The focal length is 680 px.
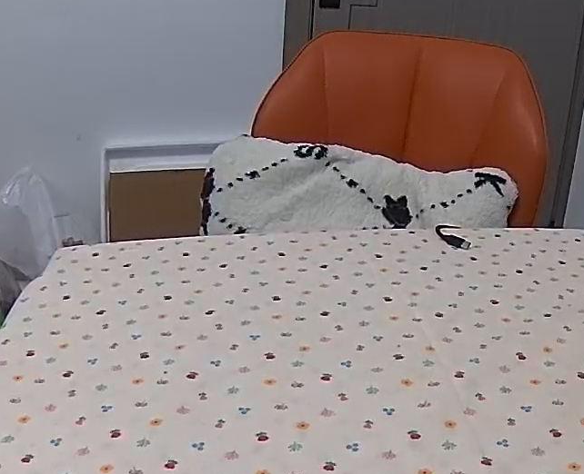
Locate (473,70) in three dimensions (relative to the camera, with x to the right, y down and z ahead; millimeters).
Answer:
(285, -280, 1062)

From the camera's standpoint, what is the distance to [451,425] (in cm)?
38.4

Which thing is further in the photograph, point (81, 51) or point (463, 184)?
point (81, 51)

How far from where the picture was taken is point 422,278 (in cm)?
57.7

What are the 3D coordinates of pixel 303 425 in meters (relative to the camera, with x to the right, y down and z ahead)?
(0.005, 0.110, 0.389)

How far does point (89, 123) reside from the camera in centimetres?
179.0

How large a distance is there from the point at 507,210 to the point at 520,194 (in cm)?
4.0

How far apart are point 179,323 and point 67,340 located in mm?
87

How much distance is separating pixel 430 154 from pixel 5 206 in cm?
106.3

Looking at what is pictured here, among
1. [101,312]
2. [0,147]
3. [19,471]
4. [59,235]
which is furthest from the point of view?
[0,147]

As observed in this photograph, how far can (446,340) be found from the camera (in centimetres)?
47.8

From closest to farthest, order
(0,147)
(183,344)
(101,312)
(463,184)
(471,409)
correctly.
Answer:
(471,409) → (183,344) → (101,312) → (463,184) → (0,147)

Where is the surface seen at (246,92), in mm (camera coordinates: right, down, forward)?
(-130, -392, 1810)

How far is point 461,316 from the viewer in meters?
0.511

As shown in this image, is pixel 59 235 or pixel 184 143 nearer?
pixel 59 235

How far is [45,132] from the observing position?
5.842 ft

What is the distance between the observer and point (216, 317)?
51.1cm

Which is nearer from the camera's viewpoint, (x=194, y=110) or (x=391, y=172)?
(x=391, y=172)

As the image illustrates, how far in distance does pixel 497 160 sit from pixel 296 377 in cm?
69.6

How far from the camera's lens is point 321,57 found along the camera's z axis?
111.9cm

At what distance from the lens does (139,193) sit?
1.762 m

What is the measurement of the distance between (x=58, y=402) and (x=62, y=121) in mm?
1511

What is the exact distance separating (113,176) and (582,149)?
4.376ft
